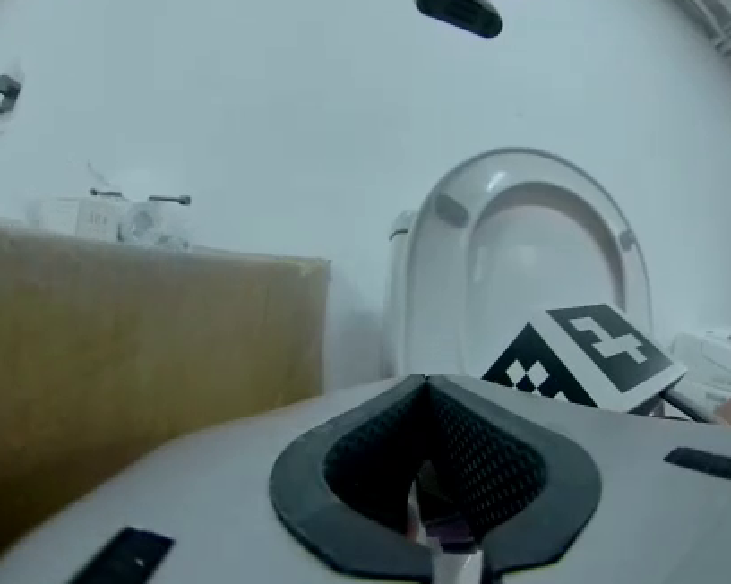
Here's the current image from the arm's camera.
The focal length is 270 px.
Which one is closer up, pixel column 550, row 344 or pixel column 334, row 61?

pixel column 550, row 344

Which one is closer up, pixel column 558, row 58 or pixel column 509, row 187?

pixel column 509, row 187

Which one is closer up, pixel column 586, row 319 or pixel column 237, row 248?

pixel column 586, row 319

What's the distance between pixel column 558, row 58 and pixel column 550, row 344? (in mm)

875 mm

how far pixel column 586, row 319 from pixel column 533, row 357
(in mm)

38 mm

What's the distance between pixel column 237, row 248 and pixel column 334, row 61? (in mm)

437 mm

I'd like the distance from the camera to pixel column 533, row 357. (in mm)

114 mm

